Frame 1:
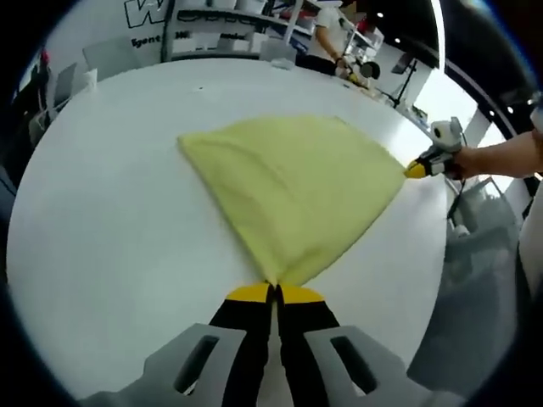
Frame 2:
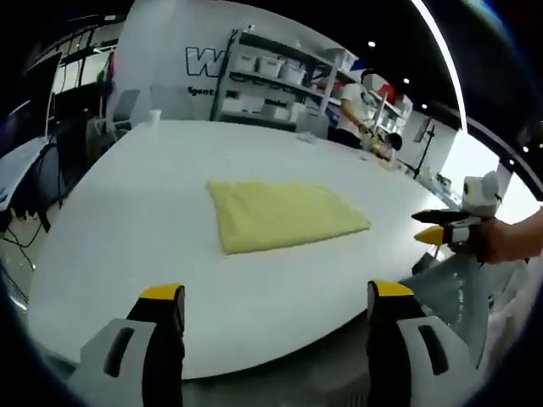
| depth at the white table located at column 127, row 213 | 24.8 centimeters. |
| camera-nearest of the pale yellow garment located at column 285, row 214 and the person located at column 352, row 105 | The pale yellow garment. |
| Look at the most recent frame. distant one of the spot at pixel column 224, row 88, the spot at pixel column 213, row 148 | The spot at pixel column 224, row 88. |
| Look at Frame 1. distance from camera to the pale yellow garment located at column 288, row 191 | 17.9 centimeters. |
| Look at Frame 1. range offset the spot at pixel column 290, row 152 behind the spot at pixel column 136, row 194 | 9.1 centimeters. |
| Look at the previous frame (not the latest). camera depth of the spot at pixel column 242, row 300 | 8.1 centimeters. |
